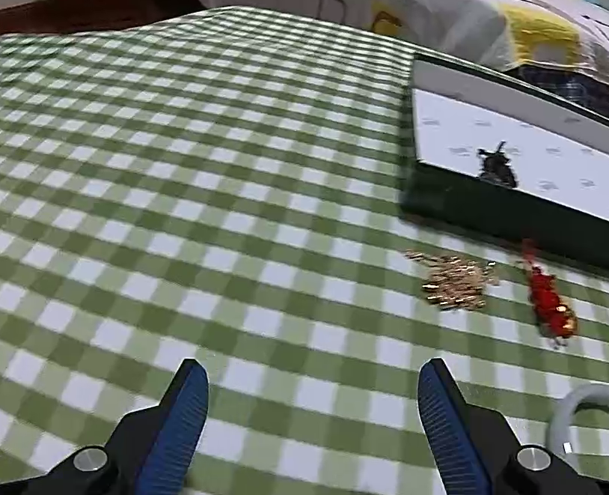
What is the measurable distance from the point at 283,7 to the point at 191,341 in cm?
105.5

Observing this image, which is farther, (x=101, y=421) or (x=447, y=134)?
(x=447, y=134)

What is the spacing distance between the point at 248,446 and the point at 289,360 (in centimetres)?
4.1

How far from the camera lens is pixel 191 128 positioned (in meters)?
0.30

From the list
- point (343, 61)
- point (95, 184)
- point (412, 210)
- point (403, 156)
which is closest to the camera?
point (95, 184)

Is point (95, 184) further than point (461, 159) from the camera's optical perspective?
No

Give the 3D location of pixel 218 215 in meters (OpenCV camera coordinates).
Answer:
(-0.045, -0.017, 0.239)

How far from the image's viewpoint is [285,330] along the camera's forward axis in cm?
19.3

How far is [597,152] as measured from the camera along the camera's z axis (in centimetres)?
39.7

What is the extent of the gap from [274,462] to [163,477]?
0.256 ft

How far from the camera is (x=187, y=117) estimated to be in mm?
308

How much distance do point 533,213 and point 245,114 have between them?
0.671ft

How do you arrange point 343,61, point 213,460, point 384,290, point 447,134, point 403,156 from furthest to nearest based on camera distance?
1. point 343,61
2. point 447,134
3. point 403,156
4. point 384,290
5. point 213,460

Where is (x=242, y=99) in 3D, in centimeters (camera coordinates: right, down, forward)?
(-4.7, -11.3, 33.9)

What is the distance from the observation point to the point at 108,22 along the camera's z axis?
1775 millimetres

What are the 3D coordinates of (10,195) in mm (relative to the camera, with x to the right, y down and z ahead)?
(-168, -30, 224)

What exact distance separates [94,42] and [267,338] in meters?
0.36

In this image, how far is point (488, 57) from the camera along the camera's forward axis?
58.1cm

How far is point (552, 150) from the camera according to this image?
37.3 centimetres

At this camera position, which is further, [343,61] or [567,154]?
[343,61]

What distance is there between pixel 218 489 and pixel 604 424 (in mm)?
176

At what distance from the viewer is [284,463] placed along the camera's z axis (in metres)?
0.15

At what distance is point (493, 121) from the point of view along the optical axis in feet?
1.27
